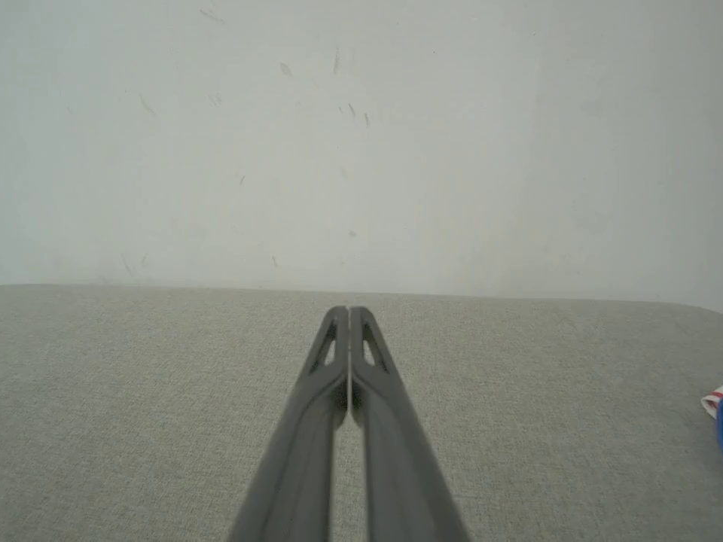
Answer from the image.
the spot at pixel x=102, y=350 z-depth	12.8 in
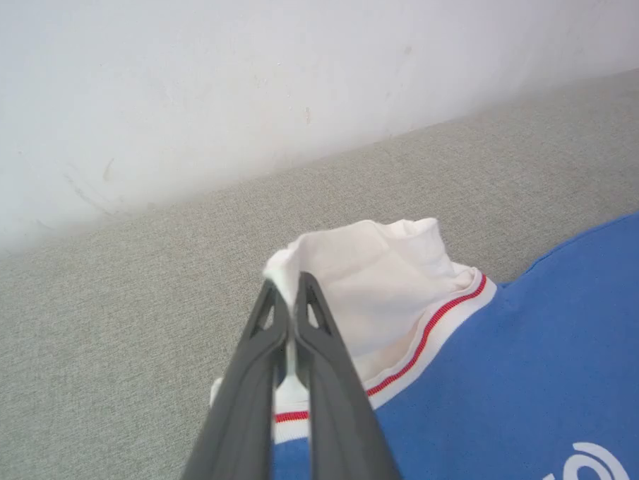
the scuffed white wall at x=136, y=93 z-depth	12.5 in
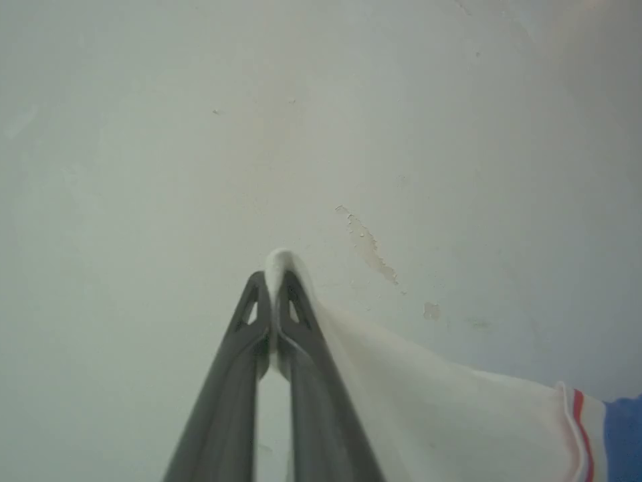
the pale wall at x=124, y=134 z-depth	10.6 in
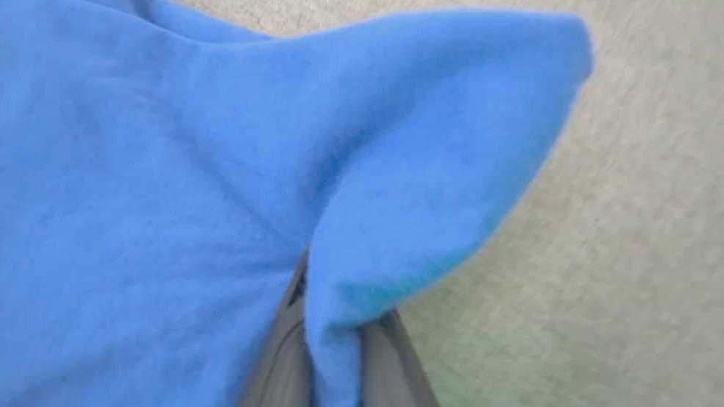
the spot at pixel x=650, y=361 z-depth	4.2 in
